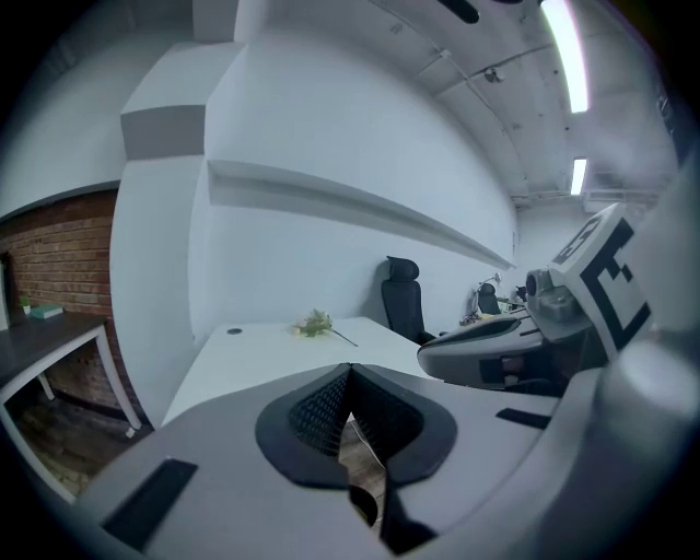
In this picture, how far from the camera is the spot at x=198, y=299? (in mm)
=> ~570 mm
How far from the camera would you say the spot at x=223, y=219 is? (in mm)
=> ~670 mm
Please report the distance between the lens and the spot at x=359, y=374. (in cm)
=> ~9.5 cm
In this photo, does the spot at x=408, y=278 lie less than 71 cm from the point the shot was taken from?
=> No
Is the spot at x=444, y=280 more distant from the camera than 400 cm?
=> No
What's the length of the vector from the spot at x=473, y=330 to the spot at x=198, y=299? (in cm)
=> ~89.0 cm
